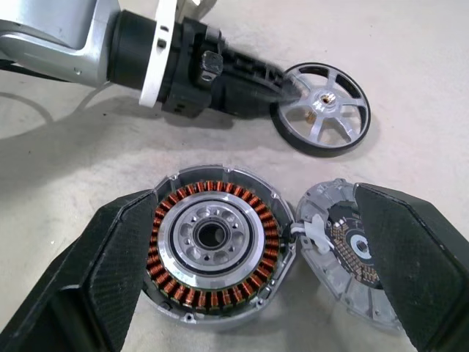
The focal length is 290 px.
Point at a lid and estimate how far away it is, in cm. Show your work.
Position in the image: (334, 242)
Endpoints: (314, 185), (359, 315)
Size in pixels = sqrt((359 - 314)**2 + (315 - 185)**2) = 138 px
Physical size ~ 7.9 cm
Depth = focal length * physical size / size in pixels = 290 * 7.9 / 138 = 16.6 cm
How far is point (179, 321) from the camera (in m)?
0.14
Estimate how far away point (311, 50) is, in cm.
34.3
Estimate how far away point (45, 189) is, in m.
0.21
